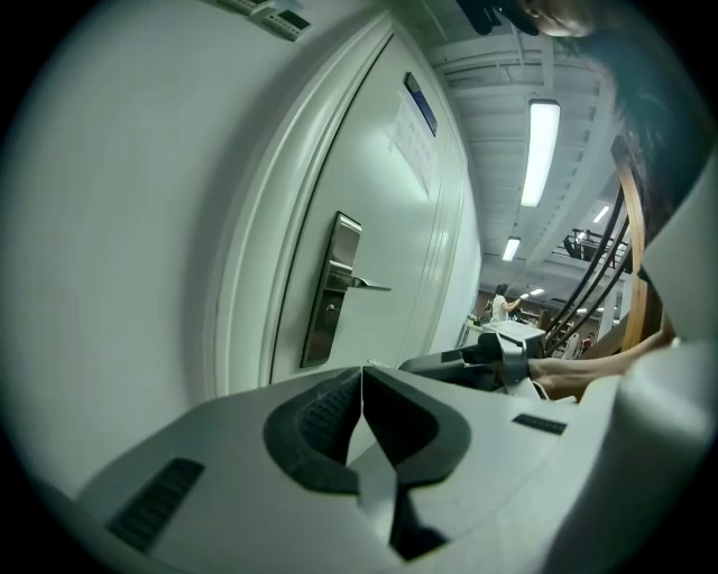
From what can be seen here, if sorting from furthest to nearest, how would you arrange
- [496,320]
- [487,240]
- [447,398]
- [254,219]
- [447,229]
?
[487,240], [496,320], [447,229], [254,219], [447,398]

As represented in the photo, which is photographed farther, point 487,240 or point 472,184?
point 487,240

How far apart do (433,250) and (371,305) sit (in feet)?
1.51

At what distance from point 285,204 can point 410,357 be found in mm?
833

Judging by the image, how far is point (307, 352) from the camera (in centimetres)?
31.8

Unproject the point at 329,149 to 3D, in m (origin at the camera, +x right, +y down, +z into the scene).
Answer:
(-0.056, -0.251, 0.261)

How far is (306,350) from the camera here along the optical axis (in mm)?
316

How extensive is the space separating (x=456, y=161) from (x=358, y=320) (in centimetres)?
108.7

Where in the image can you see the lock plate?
(331, 293)

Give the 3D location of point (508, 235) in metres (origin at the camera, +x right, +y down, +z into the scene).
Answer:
(2.648, -0.879, 2.370)

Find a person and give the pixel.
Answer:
[498,299]

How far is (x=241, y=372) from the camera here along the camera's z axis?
0.707 ft

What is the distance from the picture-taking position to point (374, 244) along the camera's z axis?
1.354ft

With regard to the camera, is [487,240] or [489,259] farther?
[489,259]

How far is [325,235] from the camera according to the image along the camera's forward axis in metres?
0.30

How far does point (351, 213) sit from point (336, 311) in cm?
20.7

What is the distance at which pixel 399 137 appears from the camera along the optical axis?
39.5 centimetres

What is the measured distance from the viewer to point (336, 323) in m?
0.36

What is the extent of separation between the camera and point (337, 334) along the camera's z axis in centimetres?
38.0
